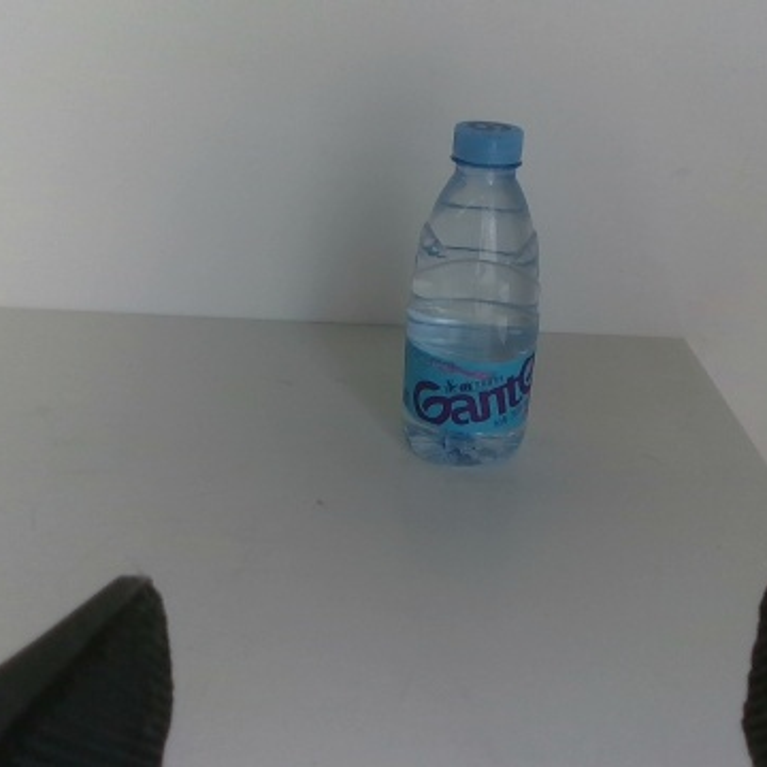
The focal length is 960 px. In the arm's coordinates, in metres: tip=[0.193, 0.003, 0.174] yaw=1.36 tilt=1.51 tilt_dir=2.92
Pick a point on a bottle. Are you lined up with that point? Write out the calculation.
Bottle: at (474, 284)
Going straight down, the gripper lands: below the picture
Offset right in the picture ≈ 0.027 m
Offset up in the picture ≈ 0.353 m
Picture right, in the arm's axes = (cos(yaw), sin(yaw)) = (cos(1.36), sin(1.36)) = (0.209, 0.978)
Picture up, in the arm's axes = (-sin(yaw), cos(yaw)) = (-0.978, 0.209)
Move = offset right × picture right + offset up × picture up = 0.027 × (0.209, 0.978) + 0.353 × (-0.978, 0.209) = (-0.340, 0.100) m
New position = tip + move = (0.193, 0.003) + (-0.340, 0.100) = (-0.147, 0.103) m
Length of the move = √((-0.340)² + 0.100²) = 0.354 m
Lined up (within 0.02 m)? 0.354 ≥ 0.02, so no
